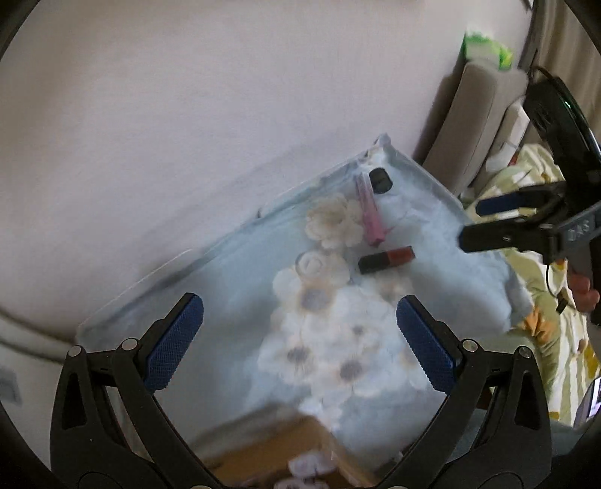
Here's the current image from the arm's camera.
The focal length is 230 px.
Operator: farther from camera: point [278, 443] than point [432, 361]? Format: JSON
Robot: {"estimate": true}
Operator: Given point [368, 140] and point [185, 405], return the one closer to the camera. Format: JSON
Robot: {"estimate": "point [185, 405]"}
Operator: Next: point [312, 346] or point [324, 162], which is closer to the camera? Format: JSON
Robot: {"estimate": "point [312, 346]"}
